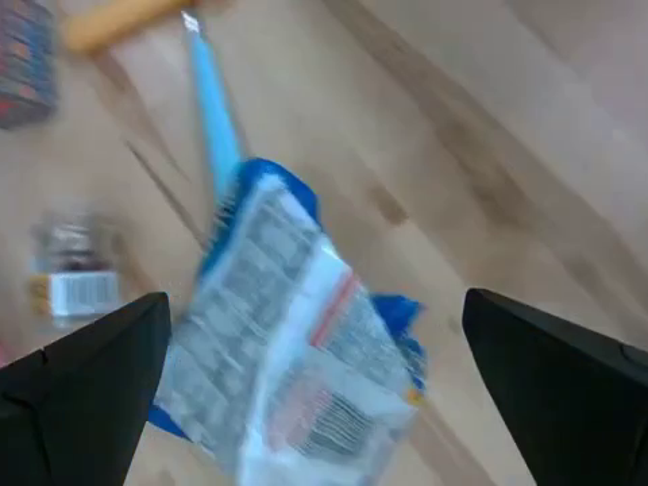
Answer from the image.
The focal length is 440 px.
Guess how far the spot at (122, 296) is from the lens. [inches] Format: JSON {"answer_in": 8.8}
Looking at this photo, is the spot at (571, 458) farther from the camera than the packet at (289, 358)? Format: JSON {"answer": false}
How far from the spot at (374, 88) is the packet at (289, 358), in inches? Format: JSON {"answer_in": 5.0}
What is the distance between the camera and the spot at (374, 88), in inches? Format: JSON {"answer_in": 8.0}
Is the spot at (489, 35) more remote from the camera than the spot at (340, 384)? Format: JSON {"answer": true}
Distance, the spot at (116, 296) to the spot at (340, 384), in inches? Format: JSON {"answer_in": 5.0}
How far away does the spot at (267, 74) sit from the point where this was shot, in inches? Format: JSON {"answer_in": 8.3}
